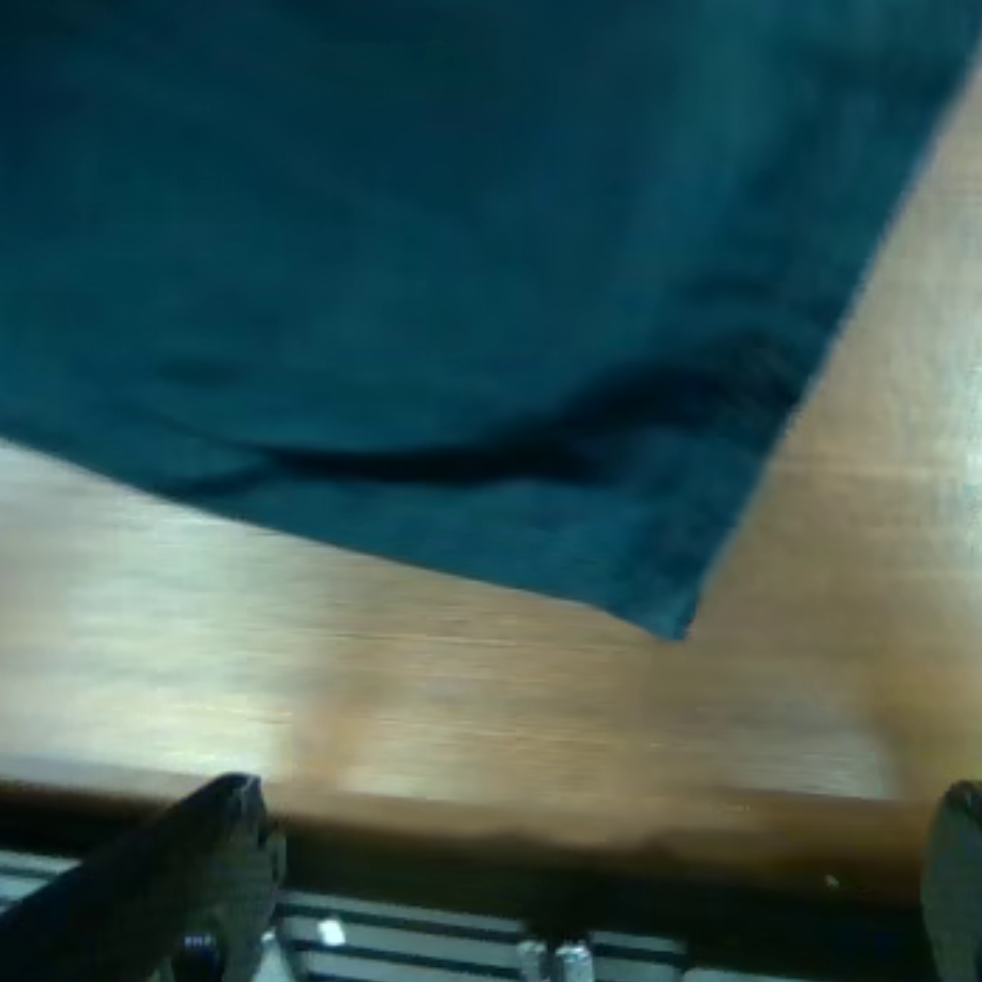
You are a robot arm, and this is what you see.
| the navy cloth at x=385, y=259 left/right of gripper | Left |
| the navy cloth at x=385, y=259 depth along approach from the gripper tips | 107 millimetres |
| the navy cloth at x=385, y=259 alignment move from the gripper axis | Left by 42 millimetres and up by 39 millimetres |
